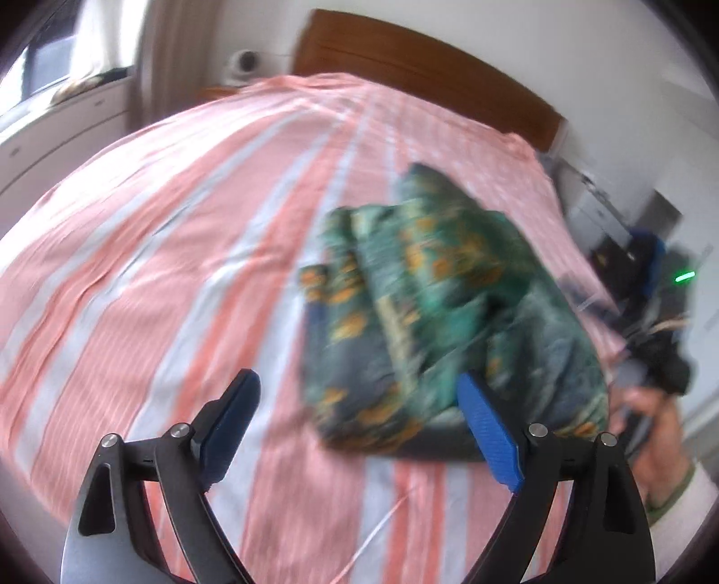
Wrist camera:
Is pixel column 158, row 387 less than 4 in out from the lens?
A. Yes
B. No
B
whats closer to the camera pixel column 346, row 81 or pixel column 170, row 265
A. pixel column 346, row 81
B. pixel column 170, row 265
B
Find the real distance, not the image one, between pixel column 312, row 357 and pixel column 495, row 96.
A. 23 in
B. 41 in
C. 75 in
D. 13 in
C
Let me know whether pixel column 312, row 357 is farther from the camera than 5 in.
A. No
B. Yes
B
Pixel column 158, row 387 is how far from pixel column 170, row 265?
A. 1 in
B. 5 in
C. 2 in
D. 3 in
B
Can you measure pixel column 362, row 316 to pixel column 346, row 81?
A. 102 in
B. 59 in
B
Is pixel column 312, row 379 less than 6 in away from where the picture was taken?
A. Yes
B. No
B
